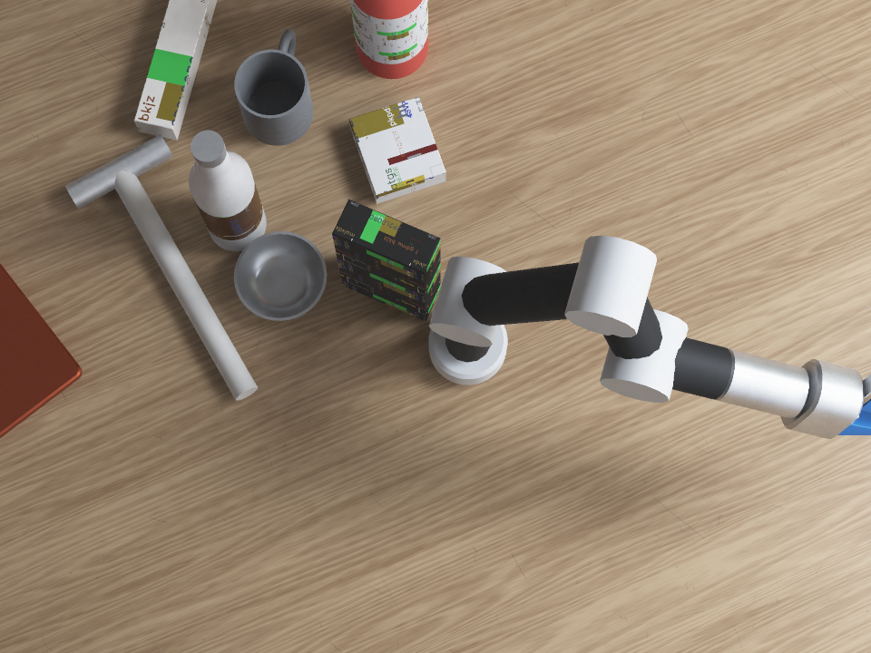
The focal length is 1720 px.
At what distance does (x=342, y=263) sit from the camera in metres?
1.656

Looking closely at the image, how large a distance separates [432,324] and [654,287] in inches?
12.07

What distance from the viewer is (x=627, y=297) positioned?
1.351m

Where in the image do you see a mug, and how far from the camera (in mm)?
[275, 94], 1789 mm

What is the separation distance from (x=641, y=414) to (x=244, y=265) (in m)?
0.423

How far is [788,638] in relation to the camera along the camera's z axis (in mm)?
1657

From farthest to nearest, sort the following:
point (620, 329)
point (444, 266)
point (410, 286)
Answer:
point (444, 266) > point (410, 286) > point (620, 329)

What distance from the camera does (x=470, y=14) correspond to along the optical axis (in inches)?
71.42

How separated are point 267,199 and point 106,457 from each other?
0.307 m

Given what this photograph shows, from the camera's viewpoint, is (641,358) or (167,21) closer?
(641,358)

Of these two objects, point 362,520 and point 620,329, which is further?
point 362,520

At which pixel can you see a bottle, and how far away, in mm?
(225, 193), 1600 mm

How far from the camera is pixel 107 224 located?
176.0cm

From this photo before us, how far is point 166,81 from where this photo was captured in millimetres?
1760

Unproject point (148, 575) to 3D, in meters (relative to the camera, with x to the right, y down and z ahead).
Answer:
(-0.279, 0.242, 1.673)

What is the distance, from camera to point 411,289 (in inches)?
64.42

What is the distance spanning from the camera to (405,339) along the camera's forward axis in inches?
68.09

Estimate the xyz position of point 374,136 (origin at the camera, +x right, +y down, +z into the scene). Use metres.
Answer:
(-0.062, -0.193, 1.750)

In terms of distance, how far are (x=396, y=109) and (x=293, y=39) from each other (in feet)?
0.420
